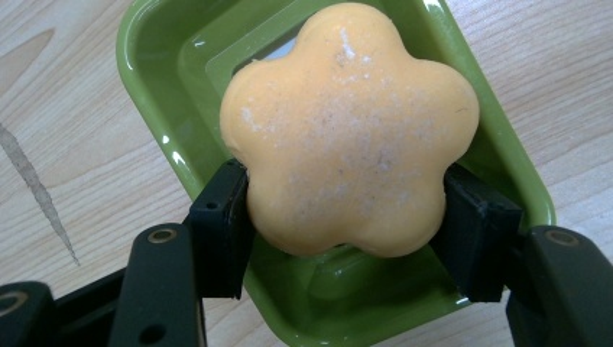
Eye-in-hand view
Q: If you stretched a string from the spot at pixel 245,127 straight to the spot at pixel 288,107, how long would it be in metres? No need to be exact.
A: 0.01 metres
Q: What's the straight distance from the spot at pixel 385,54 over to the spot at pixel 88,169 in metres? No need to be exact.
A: 0.15 metres
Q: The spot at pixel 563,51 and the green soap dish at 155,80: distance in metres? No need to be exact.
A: 0.14 metres
